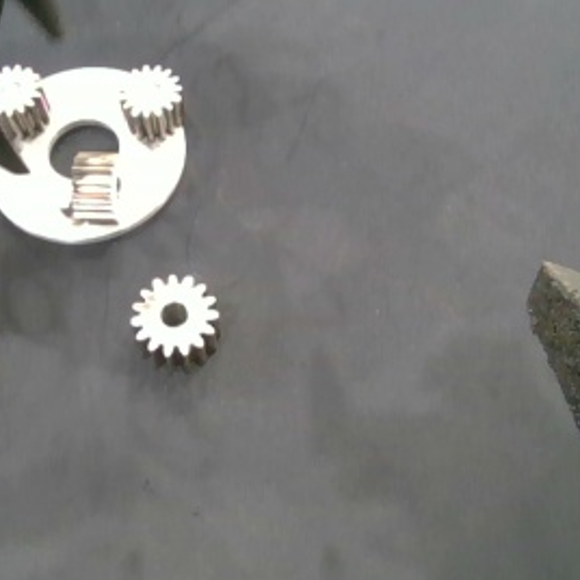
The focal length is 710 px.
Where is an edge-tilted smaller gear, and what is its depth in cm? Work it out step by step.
Pixel: (16, 100)
Edge pixels: (4, 68), (25, 136)
Span in pixels = sqrt((25 - 4)^2 + (136 - 68)^2) = 71 px
Real span ≈ 4.6 cm
Depth = focal length * real span / span in pixels = 710 * 4.6 / 71 = 46.0 cm
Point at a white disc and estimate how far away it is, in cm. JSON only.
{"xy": [29, 195], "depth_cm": 46.3}
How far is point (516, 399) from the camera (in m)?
0.40
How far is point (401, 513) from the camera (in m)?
0.38
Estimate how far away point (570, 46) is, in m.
0.48
